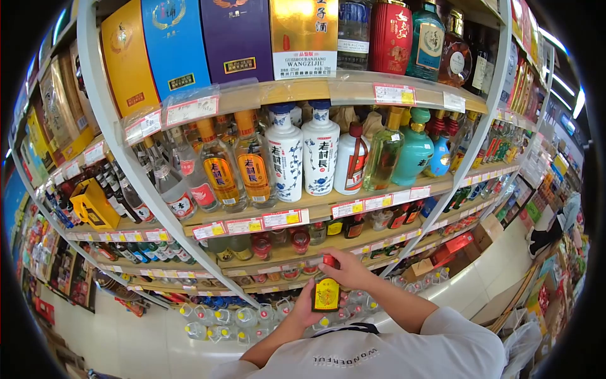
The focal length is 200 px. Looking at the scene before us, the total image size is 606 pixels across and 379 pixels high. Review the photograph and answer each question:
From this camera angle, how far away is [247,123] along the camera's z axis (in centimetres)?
32.4

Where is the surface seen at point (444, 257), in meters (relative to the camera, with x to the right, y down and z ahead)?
(1.230, 0.574, 1.264)

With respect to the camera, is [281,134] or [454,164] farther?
[454,164]

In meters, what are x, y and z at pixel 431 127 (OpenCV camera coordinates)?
(0.444, -0.217, 0.528)

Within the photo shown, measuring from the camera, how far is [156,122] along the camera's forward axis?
231 millimetres

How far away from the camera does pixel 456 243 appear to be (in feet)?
3.698

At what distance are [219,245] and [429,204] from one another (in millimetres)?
899

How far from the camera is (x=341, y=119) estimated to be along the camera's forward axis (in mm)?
468

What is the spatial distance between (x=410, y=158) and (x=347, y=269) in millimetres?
330

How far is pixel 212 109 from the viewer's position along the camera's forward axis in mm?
238

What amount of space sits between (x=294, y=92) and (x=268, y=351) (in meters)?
0.568

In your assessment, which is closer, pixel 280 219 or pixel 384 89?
pixel 384 89

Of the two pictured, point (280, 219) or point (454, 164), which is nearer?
point (280, 219)

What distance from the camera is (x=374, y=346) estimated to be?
23.8 cm

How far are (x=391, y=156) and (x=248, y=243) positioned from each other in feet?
1.728

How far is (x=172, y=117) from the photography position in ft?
0.753

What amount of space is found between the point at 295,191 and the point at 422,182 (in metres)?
0.396

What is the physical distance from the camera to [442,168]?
1.602ft

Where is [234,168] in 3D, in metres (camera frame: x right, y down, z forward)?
(-0.147, -0.049, 0.406)

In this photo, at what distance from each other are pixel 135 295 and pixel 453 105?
2133 mm

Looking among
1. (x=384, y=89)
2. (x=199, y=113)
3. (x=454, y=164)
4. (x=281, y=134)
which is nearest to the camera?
(x=199, y=113)

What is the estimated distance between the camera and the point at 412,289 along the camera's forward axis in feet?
3.980

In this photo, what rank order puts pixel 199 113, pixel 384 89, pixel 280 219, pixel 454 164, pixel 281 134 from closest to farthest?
pixel 199 113 < pixel 384 89 < pixel 281 134 < pixel 280 219 < pixel 454 164
